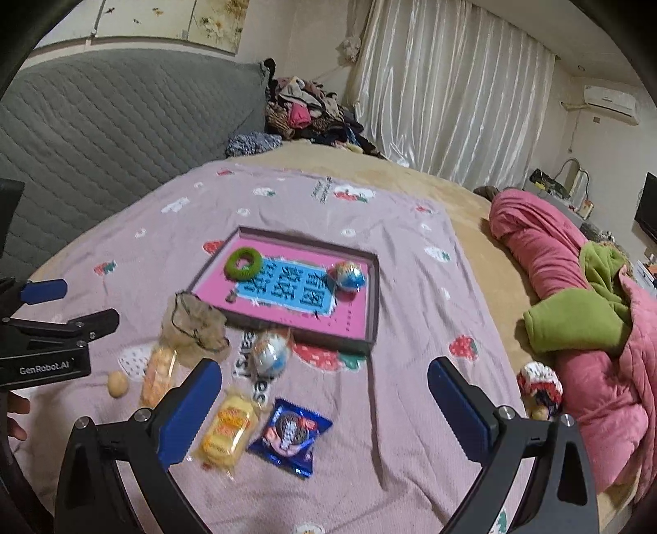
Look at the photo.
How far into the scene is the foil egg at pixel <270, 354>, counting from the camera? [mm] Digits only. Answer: 282
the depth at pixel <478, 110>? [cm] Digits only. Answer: 178.5
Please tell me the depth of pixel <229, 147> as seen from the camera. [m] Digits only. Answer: 1.119
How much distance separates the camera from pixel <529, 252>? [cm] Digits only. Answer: 62.0
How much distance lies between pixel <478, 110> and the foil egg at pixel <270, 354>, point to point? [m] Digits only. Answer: 2.957
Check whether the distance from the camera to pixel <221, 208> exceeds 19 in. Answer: Yes
